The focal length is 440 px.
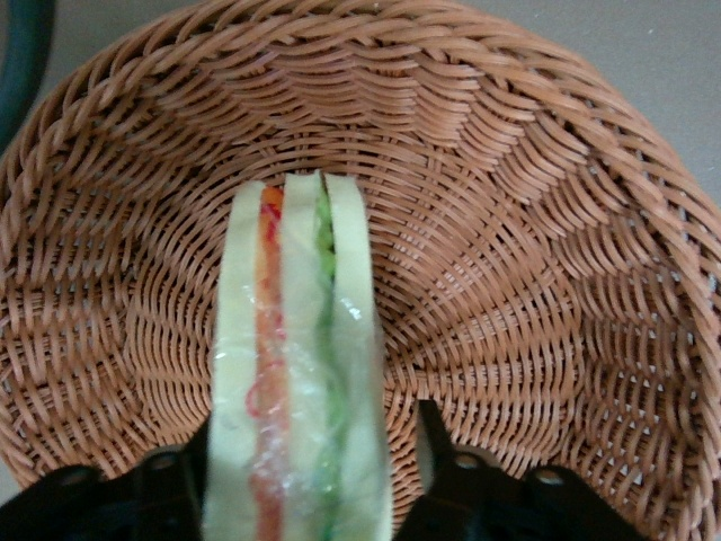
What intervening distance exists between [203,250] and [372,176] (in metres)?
0.083

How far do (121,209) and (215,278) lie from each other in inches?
1.91

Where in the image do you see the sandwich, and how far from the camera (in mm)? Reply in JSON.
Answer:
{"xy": [295, 373], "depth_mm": 127}

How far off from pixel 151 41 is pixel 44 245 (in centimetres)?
9.6

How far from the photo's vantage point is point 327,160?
0.176 meters

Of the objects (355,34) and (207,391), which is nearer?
(355,34)

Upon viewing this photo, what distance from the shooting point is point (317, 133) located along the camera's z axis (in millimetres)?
173

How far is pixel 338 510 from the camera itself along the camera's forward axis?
0.388ft

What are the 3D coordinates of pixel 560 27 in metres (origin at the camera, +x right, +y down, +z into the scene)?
(0.074, -0.094, 0.164)

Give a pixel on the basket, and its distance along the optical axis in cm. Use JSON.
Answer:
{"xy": [541, 283], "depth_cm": 17.7}

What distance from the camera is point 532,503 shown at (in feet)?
0.331

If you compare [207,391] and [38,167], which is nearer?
[38,167]

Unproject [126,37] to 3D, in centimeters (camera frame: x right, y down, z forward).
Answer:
(-7.4, -7.4, 13.5)

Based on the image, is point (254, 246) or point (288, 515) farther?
point (254, 246)

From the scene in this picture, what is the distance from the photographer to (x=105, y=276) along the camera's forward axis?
0.654 feet

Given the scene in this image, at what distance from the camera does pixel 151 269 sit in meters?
0.201

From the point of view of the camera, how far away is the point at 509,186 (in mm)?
165

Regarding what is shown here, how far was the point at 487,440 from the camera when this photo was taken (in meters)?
0.197

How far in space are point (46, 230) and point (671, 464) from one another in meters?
0.251
